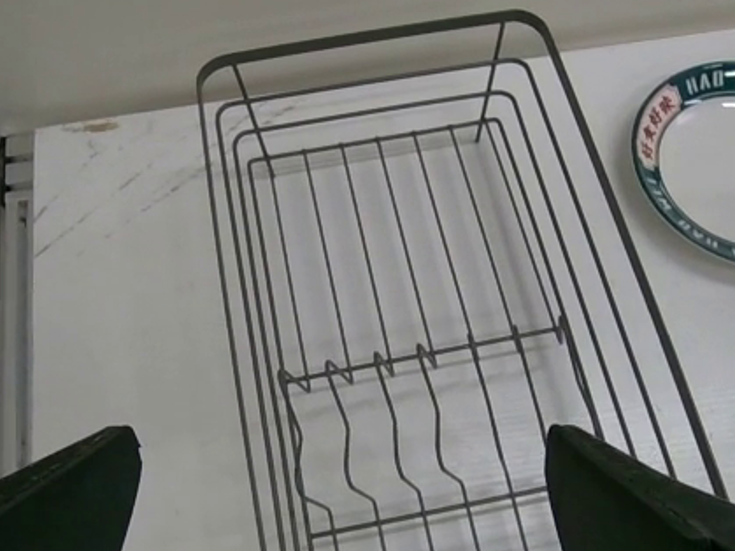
tcp to the dish rack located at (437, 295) along the approach axis, how far
Measure in inches. Tell me briefly.
Answer: 11.5 in or so.
How far left or right should I steer the arm to line up with the dish rack, in inches? Tell me briefly.
Answer: 2.5 in right to line up with the dish rack.
